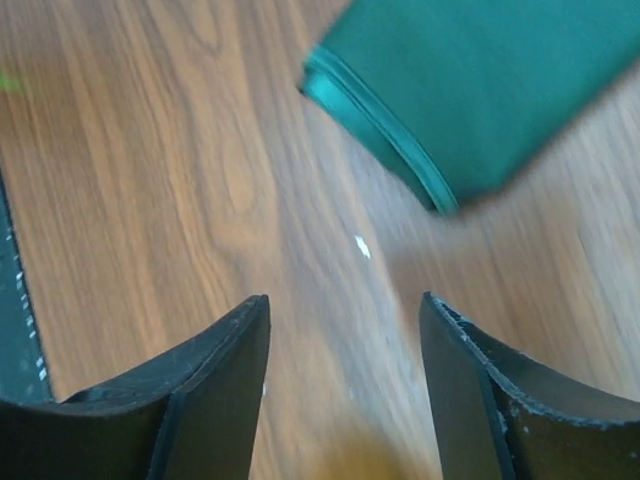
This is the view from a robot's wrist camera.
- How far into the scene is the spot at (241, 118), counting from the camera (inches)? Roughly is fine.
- The camera is 10 inches from the spot at (241, 118).
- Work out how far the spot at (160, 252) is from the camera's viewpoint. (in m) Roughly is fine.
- It's 0.27 metres away.
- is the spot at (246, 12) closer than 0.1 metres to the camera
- No
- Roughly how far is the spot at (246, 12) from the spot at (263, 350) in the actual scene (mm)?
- 177 millimetres or so.
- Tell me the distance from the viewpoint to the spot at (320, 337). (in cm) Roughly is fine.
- Close to 23 centimetres.
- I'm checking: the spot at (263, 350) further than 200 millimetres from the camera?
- No
